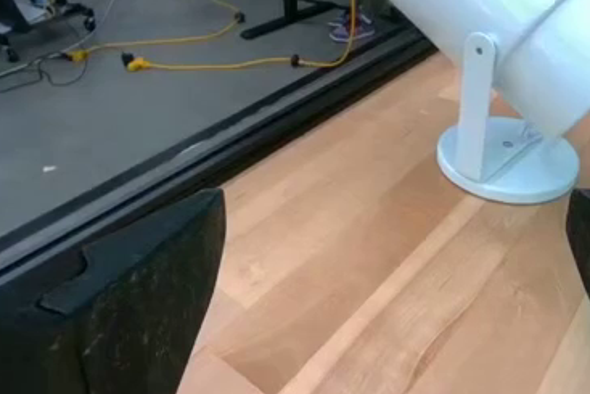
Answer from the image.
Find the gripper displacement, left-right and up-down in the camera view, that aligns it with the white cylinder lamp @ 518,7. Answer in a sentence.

The sideways and vertical offset from the gripper's axis to the white cylinder lamp @ 518,7 is 3.3 inches to the right and 0.7 inches up.

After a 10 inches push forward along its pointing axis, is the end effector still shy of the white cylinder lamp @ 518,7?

no

